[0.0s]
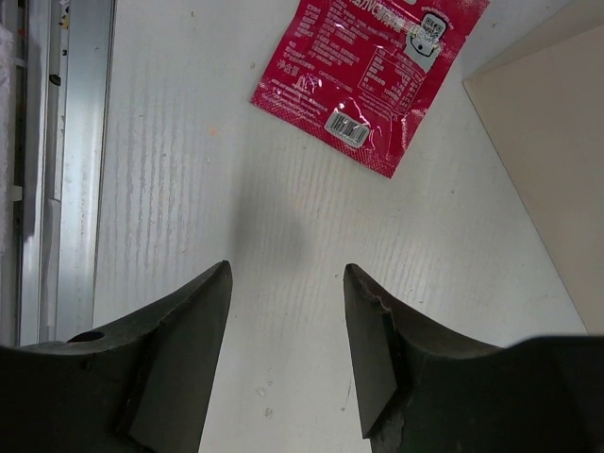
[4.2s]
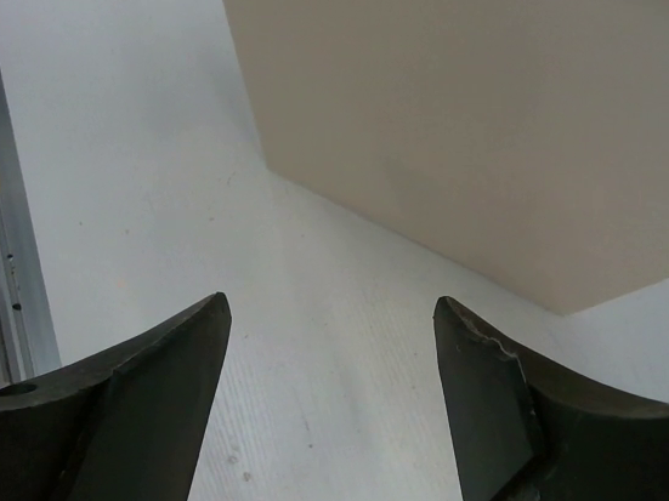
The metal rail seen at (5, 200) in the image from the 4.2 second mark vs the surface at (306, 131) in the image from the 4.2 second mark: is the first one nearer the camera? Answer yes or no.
No.
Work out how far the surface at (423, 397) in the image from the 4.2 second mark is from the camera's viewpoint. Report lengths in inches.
13.3 inches.
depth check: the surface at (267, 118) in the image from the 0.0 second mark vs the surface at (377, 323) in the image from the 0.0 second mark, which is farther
The surface at (267, 118) in the image from the 0.0 second mark.
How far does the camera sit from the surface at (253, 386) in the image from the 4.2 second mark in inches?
13.5 inches.
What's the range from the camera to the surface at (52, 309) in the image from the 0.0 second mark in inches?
7.9 inches.
